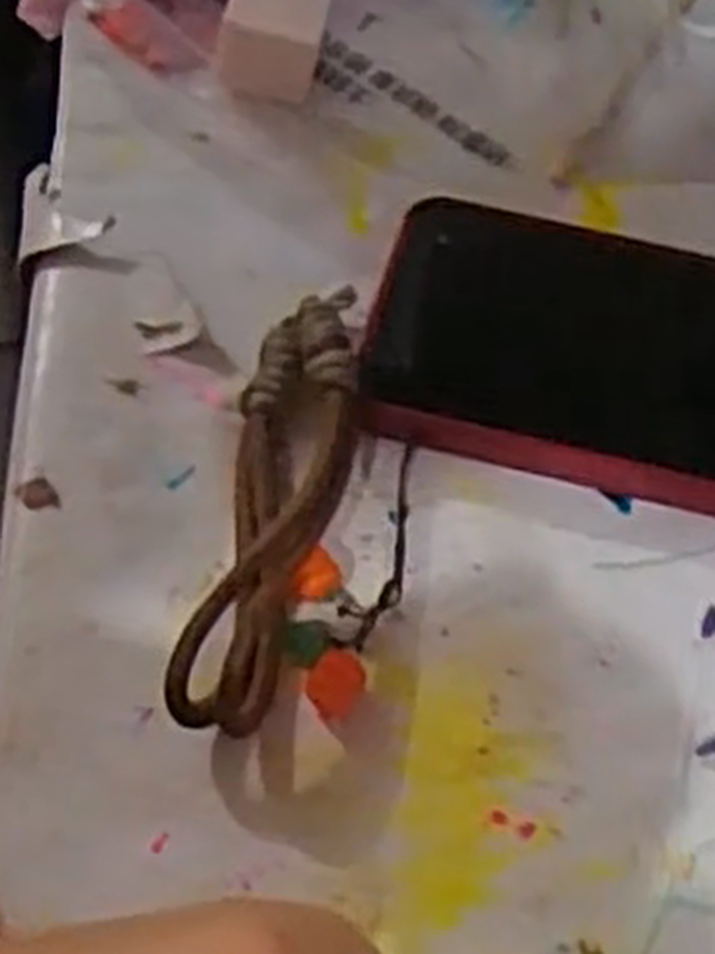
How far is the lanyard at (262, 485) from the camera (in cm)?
37.0
